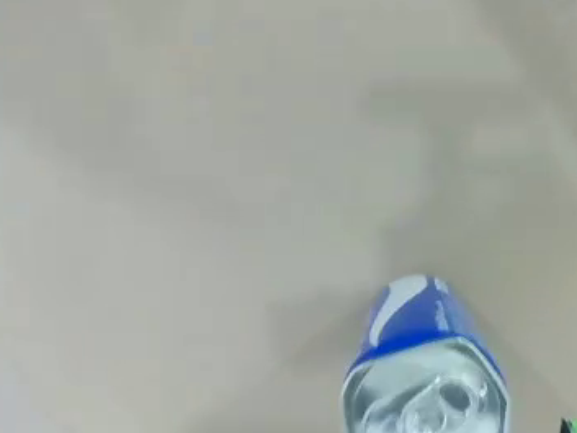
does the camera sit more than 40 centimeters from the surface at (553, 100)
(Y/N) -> N
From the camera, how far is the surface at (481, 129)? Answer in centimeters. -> 27.5 centimeters
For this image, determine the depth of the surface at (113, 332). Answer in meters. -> 0.317 meters
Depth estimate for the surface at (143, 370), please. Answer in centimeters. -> 31.5 centimeters
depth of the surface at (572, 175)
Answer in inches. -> 10.5 inches
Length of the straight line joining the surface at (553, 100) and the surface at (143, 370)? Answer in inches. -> 10.2 inches
